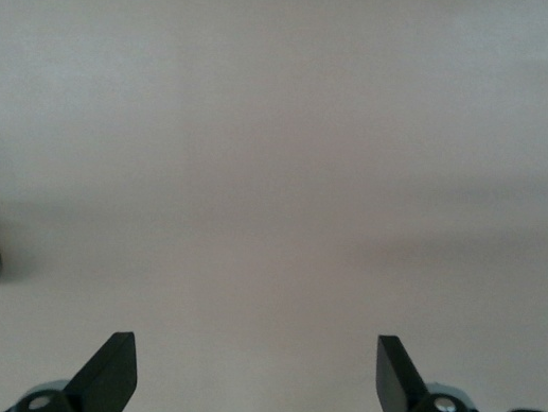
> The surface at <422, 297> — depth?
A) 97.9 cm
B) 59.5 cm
B
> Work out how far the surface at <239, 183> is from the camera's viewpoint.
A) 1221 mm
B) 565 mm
B
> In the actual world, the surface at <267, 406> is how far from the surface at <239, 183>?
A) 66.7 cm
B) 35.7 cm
B
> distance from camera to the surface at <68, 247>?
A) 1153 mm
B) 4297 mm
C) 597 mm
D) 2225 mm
C
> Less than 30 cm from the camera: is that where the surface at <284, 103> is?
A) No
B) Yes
A
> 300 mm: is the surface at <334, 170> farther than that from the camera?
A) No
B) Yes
B
